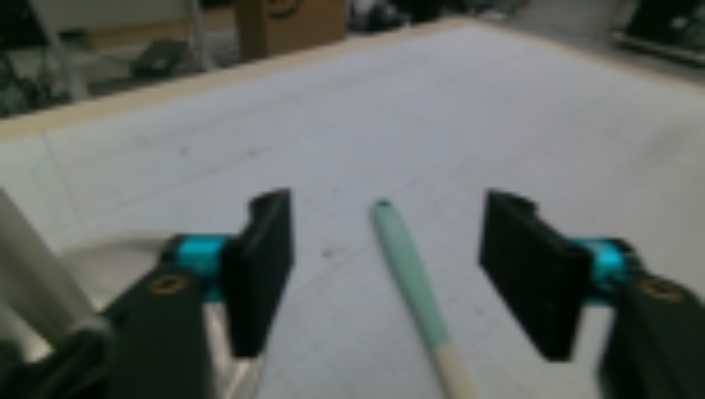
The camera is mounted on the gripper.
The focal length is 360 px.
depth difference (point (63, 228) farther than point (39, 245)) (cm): 10
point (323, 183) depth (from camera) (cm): 26
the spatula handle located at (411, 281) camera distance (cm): 20
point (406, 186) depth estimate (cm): 27
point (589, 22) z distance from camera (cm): 307
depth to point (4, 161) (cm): 26
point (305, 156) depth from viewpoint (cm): 29
